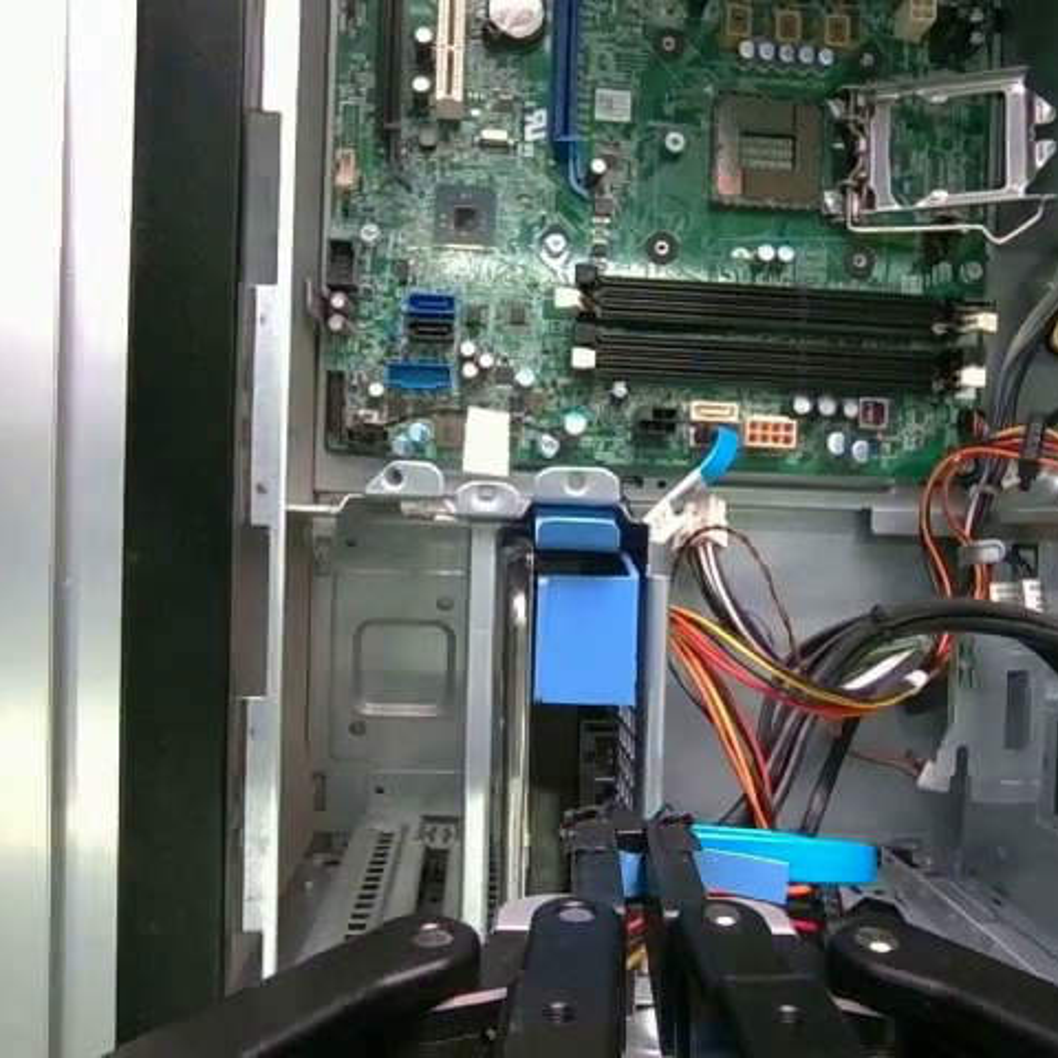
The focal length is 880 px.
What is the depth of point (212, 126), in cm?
15.3
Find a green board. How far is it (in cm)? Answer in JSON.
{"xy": [651, 100], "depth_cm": 31.6}
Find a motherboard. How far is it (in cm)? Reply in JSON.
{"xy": [591, 241], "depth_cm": 31.5}
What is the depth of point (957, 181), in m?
0.33
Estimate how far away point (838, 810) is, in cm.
34.1
